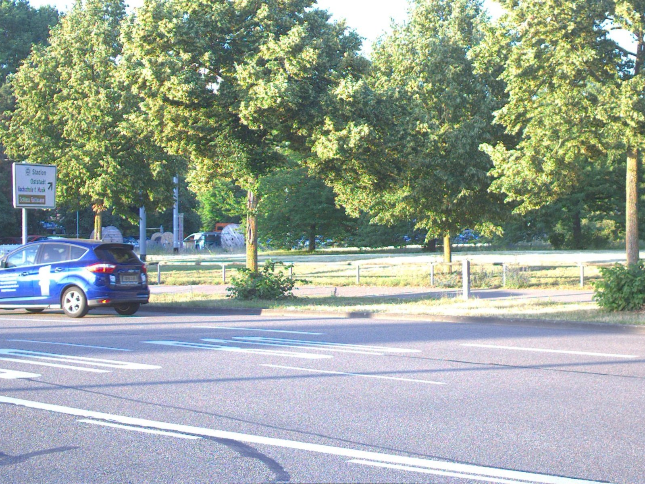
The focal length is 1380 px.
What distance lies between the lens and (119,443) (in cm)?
1040

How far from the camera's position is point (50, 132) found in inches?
1803

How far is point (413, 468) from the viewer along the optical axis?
9.40m

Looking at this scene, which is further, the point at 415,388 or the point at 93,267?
the point at 93,267

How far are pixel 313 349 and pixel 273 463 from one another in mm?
10172

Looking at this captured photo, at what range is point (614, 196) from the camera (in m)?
65.7

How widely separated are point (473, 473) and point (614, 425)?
9.08 ft

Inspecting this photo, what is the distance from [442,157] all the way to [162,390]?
24.4m

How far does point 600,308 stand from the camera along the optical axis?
28574 millimetres

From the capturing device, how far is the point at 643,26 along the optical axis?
24142 mm

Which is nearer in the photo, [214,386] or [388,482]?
[388,482]

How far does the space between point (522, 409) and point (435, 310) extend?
15.6m

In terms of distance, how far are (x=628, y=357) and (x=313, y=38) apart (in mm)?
14827

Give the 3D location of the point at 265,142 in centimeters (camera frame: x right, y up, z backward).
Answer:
(-136, 236, -3290)

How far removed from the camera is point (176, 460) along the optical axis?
9.62 metres

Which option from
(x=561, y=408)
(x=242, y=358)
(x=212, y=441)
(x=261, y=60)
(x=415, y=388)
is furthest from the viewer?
(x=261, y=60)

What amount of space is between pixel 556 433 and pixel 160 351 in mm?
9004

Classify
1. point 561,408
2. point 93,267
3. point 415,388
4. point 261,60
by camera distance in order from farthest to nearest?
point 261,60
point 93,267
point 415,388
point 561,408

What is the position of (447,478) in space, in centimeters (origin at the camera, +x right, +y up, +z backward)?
(82, -154, -902)

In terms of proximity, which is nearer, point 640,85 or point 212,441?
point 212,441

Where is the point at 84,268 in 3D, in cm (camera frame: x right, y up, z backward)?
(-485, -52, -2813)

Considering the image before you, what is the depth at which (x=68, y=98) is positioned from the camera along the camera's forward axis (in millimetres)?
44400

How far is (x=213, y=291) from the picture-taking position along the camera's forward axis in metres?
37.8
